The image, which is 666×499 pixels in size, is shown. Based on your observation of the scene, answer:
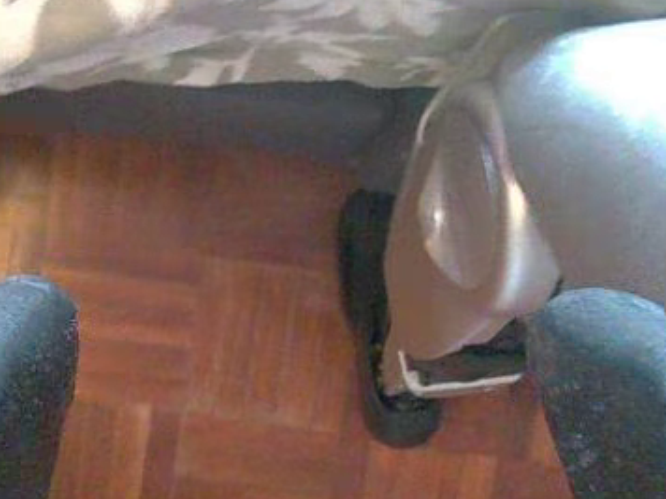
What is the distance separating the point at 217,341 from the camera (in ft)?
2.094

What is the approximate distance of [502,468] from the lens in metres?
0.669

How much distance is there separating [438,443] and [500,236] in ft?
1.474

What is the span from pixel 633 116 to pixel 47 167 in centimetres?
53.2

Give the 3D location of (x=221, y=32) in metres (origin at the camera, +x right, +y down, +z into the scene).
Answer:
(-0.043, -0.083, 0.291)

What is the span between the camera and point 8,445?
68mm

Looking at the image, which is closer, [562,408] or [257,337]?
[562,408]

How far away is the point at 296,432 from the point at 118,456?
15.5cm

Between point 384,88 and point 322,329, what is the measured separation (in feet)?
1.077

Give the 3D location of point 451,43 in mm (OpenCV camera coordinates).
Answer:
(41, -73, 279)

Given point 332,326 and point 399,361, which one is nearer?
point 399,361

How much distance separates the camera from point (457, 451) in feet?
2.181

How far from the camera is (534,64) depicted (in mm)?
233

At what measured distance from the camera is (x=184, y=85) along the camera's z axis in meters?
0.363

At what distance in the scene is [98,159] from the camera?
0.622m

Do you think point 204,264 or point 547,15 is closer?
point 547,15

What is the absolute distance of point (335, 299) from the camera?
0.648 m

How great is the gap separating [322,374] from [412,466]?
0.371 feet

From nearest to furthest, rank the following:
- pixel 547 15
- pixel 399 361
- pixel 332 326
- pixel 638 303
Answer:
pixel 638 303 → pixel 547 15 → pixel 399 361 → pixel 332 326

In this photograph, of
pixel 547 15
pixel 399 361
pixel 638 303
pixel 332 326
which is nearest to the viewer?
pixel 638 303

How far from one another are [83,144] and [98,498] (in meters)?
0.305

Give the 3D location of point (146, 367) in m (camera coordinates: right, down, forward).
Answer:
(-0.161, 0.101, 0.633)

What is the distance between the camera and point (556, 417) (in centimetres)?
10.1
